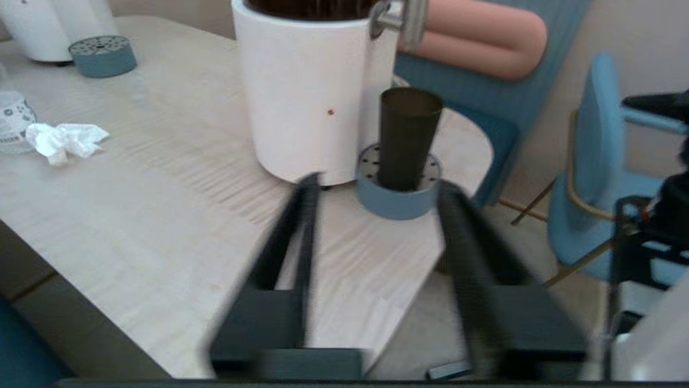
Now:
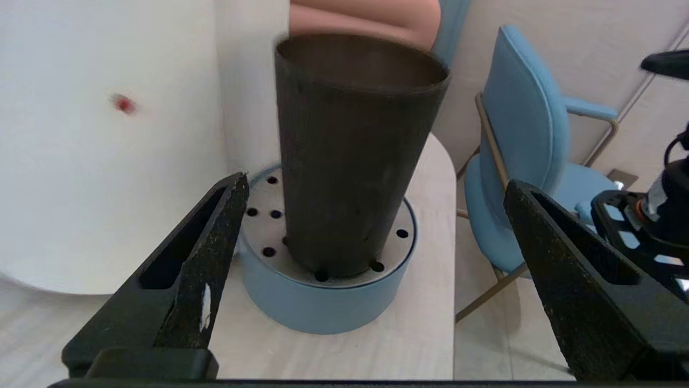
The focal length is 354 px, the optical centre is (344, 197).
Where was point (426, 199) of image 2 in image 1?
[464, 174]
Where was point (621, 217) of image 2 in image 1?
[626, 211]
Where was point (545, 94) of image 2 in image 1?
[604, 114]
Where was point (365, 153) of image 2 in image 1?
[407, 133]
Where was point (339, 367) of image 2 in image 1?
[390, 233]
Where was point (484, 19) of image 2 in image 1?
[592, 41]
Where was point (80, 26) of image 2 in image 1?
[320, 85]
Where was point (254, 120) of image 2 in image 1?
[369, 118]
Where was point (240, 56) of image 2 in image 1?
[367, 92]
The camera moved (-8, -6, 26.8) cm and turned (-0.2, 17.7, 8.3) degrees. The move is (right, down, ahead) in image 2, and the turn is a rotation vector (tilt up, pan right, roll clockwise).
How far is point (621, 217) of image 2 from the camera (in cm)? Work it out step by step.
Match in image 1: (626, 211)
Lens distortion: small
With the camera's turn undone = (626, 211) rotated by (0.2, -17.7, -8.3) degrees = (478, 180)
Disparity in x = 478 - 621 = -143 px
Pixels from centre = 478 - 344 = 134 px
Depth = (focal length × move right - pixels from centre × move ahead) / disparity = (354 × (-8) - 134 × 26.8) / (-143) = (-2832 - 3591.2) / (-143) = -6423.2 / (-143) = 44.9 cm
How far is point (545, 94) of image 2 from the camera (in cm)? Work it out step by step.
Match in image 1: (604, 114)
Lens distortion: small
With the camera's turn undone = (604, 114) rotated by (0.2, -17.7, -8.3) degrees = (452, 101)
Disparity in x = 452 - 545 = -93 px
Pixels from centre = 452 - 344 = 108 px
Depth = (focal length × move right - pixels from centre × move ahead) / disparity = (354 × (-8) - 108 × 26.8) / (-93) = (-2832 - 2894.4) / (-93) = -5726.4 / (-93) = 61.6 cm
